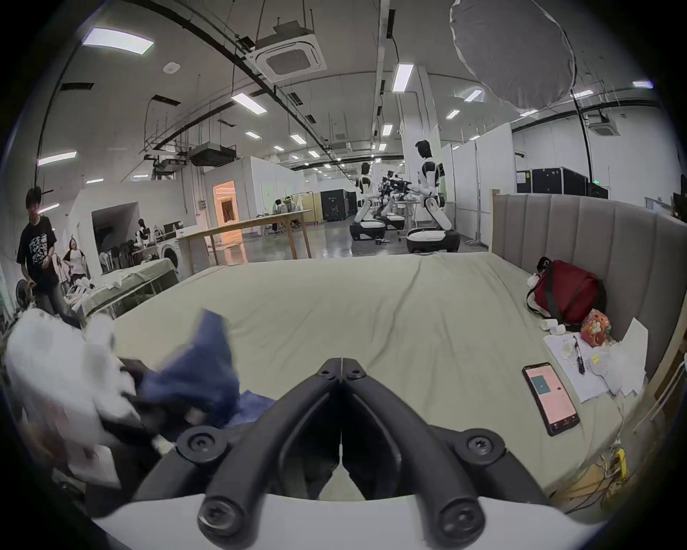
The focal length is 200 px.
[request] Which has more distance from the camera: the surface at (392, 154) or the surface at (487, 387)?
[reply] the surface at (392, 154)
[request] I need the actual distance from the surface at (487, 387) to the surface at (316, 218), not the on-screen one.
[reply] 839.7 centimeters
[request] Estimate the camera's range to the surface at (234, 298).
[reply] 76.2 centimeters
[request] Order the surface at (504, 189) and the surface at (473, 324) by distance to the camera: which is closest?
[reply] the surface at (473, 324)
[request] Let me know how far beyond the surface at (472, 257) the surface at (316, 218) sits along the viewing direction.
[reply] 720.0 centimeters
